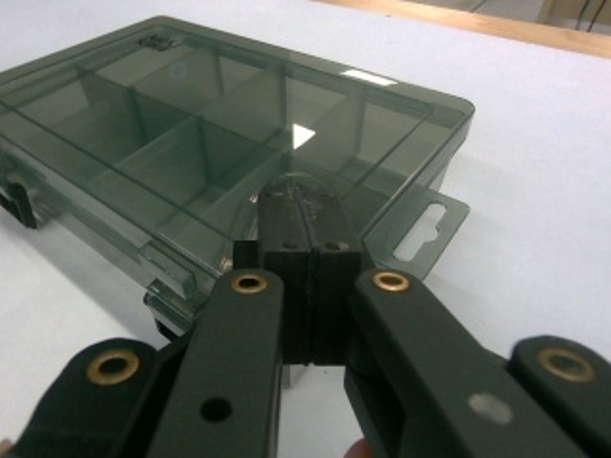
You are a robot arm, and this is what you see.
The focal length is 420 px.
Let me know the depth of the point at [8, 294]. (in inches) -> Roughly 6.4 in from the viewpoint.
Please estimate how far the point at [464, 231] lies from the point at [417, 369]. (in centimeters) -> 15.2 cm or so.
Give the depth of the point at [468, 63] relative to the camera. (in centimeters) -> Approximately 30.8 cm.
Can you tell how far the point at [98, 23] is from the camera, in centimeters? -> Roughly 36.9 cm.
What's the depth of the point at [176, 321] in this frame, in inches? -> Depth: 4.8 in.
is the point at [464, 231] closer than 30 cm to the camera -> Yep.
